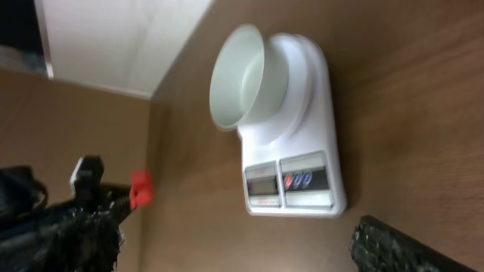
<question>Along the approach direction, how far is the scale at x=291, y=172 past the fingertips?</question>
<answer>16.6 cm</answer>
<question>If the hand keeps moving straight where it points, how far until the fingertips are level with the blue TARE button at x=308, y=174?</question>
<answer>14.8 cm</answer>
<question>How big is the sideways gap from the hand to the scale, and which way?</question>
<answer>Right: 5.8 cm</answer>
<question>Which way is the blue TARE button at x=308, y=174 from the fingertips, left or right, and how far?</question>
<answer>Right: 7.1 cm</answer>
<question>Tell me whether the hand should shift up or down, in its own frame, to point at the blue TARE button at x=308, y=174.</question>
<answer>Down</answer>
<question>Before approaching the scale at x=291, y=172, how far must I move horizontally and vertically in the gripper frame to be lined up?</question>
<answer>Right: 5.8 cm / down: 8.3 cm</answer>
